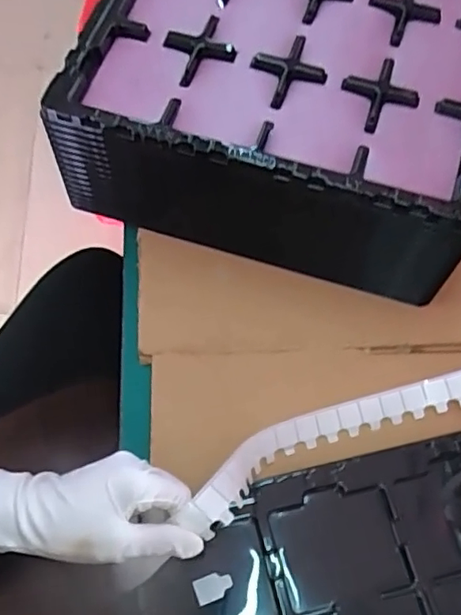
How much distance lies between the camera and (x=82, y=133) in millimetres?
522

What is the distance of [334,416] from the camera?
0.509m

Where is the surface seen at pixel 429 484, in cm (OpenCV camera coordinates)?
(16.4, 14.6, 46.1)

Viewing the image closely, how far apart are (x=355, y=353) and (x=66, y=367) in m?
0.303

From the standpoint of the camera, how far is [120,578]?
404mm

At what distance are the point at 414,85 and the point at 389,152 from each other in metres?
0.077

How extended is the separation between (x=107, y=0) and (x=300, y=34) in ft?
0.602

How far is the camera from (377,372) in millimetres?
556

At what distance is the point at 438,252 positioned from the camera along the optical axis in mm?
495

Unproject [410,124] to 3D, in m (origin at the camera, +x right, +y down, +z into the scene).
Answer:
(0.153, -0.152, 0.514)

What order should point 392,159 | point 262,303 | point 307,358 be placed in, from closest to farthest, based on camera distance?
point 392,159 < point 307,358 < point 262,303

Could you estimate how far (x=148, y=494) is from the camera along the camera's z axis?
0.389m

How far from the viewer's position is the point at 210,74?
546mm

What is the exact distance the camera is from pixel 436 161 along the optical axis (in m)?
0.492

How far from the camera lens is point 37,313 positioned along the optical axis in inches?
25.96

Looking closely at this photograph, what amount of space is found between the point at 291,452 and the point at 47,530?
220 mm

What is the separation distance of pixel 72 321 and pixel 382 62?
406 millimetres

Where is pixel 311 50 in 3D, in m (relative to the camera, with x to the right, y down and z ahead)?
(0.072, -0.228, 0.554)

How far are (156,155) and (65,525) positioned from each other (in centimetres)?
31.5

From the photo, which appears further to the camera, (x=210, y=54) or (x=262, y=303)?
(x=262, y=303)

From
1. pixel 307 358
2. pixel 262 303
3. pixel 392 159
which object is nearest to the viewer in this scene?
pixel 392 159

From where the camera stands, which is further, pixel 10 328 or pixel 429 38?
pixel 10 328

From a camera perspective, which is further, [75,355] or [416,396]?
[75,355]
